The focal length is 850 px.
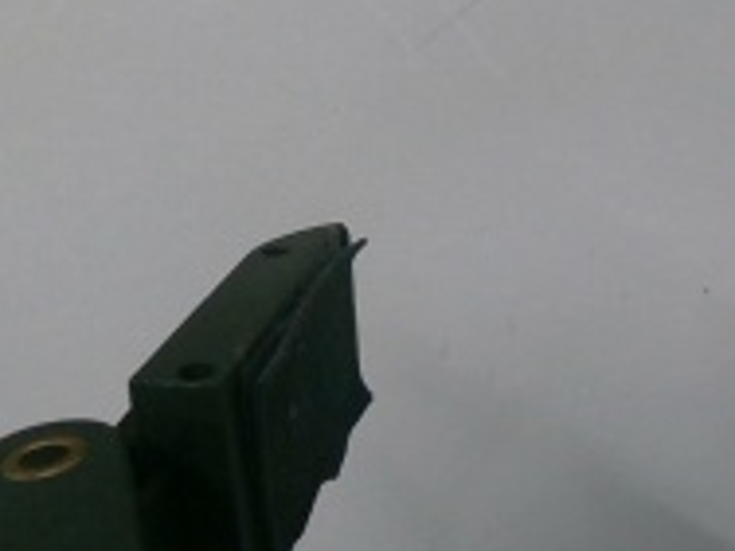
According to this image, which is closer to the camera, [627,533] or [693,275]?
[627,533]

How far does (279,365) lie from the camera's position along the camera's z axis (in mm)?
78

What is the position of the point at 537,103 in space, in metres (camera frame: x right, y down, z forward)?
(0.039, -0.040, 0.193)

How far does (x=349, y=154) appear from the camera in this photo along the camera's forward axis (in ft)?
0.64

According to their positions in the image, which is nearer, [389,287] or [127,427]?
[127,427]

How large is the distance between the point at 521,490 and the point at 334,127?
0.10 metres

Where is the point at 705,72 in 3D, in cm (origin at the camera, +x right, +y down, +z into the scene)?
(7.9, -4.8, 18.7)

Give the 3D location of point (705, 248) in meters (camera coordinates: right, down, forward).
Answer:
(0.064, -0.005, 0.153)

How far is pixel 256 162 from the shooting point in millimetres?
201

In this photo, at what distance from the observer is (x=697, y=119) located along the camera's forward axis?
0.18 meters

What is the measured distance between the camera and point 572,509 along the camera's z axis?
0.13 metres

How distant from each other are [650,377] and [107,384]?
9.8 cm

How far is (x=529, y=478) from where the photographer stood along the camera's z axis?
0.432 feet

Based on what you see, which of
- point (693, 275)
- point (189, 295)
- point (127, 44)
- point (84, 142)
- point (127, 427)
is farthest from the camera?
point (127, 44)

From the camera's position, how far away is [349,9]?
238 mm

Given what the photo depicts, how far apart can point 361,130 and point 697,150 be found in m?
0.08

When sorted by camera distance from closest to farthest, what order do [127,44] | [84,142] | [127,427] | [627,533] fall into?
[127,427] < [627,533] < [84,142] < [127,44]

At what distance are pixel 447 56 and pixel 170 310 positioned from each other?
9.2 centimetres

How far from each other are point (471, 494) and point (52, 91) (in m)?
0.17

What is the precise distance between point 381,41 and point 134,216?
0.08 m

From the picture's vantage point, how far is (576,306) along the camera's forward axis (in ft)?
0.50

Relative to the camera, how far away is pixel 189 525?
2.92 inches

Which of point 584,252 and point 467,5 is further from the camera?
point 467,5
